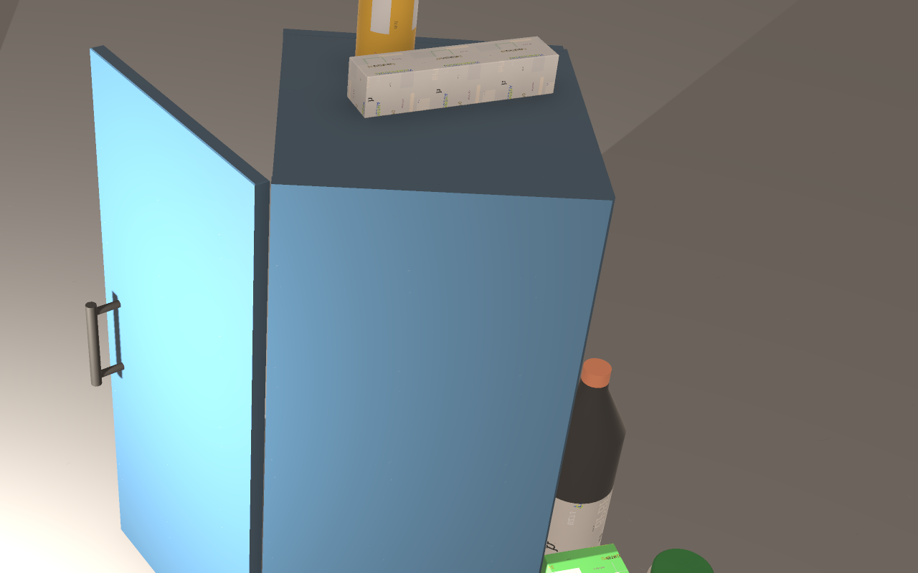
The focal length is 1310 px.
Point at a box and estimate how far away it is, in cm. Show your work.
Location: (450, 76)
Edge pixels: (348, 88), (556, 65)
Apparent size = √((556 − 348)² + (88 − 65)²) = 209 px
Actual size ≈ 19.2 cm
Depth = focal length × actual size ÷ apparent size = 1310 × 19.2 ÷ 209 = 120.3 cm
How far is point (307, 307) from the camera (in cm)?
109.5
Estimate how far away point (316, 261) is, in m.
1.069
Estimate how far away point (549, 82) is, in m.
1.193
